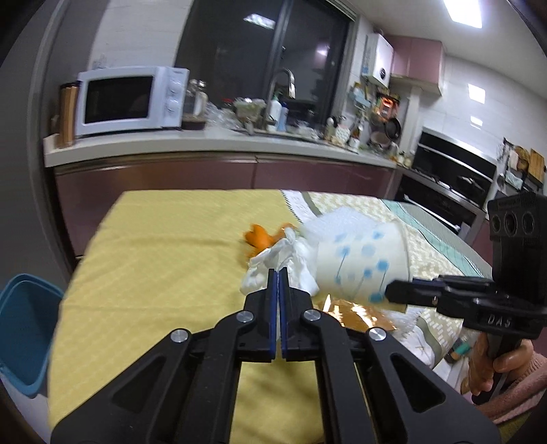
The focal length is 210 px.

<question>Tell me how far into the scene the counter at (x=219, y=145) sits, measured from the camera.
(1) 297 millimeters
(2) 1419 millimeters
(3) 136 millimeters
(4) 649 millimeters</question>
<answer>4</answer>
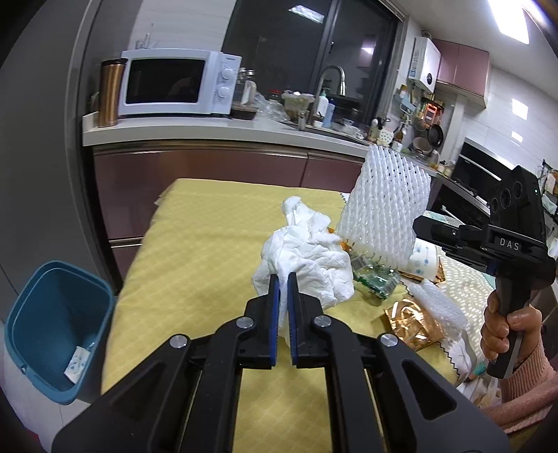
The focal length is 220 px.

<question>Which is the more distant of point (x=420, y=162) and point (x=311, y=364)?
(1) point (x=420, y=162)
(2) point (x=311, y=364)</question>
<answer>1</answer>
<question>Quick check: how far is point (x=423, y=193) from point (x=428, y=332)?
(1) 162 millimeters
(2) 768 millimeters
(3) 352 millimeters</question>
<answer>1</answer>
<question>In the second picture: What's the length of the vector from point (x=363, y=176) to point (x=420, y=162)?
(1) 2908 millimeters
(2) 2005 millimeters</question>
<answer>2</answer>
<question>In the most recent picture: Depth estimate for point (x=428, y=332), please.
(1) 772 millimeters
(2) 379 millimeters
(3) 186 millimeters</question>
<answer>3</answer>
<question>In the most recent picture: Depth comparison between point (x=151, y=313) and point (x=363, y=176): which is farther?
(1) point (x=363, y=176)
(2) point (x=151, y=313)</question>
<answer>1</answer>
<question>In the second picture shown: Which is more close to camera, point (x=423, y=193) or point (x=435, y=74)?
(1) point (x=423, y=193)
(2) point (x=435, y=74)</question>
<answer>1</answer>
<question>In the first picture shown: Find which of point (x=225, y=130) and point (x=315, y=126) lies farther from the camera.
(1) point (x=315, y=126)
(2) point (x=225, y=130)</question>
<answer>1</answer>
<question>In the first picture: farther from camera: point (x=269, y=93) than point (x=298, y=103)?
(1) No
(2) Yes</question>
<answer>1</answer>
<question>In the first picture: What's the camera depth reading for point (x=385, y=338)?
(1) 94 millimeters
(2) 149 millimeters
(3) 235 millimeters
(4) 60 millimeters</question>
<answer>4</answer>
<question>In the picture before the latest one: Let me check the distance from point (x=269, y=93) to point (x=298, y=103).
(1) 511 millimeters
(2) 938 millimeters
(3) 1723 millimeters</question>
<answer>1</answer>
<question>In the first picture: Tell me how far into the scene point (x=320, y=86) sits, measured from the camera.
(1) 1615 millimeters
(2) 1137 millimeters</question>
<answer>1</answer>
